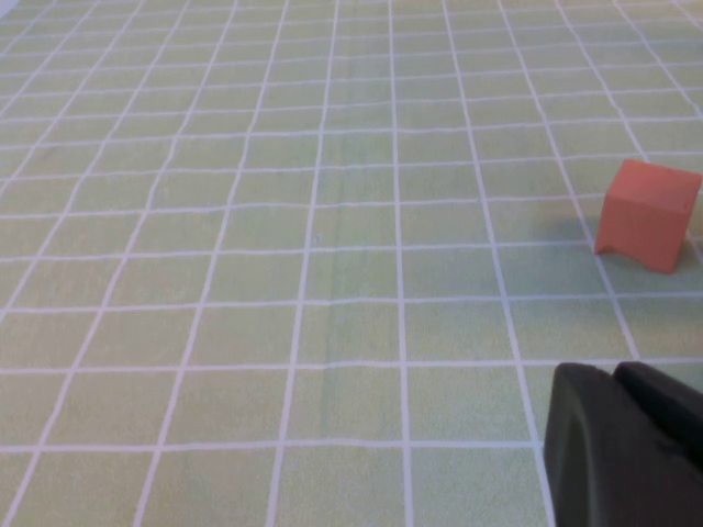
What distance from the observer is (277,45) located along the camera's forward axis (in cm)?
57.7

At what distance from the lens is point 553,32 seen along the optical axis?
548 mm

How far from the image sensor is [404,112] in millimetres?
467

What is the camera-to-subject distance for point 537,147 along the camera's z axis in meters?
0.418

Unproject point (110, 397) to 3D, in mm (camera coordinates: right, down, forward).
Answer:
(-104, 55, 293)

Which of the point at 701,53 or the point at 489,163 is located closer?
the point at 489,163

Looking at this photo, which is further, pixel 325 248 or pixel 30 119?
pixel 30 119

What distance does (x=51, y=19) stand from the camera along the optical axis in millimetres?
678

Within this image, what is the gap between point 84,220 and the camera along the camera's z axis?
0.398 meters

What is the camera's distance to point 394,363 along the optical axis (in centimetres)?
29.5

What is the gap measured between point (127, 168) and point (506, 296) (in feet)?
0.867

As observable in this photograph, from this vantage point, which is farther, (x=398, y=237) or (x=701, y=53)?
(x=701, y=53)

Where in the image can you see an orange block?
(648, 214)

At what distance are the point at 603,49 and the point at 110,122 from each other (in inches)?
14.85

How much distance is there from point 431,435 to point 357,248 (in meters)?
0.124

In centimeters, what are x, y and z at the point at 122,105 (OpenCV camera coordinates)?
(-17.2, -12.8, 51.2)

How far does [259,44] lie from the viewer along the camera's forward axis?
1.912 ft

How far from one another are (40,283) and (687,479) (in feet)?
1.141
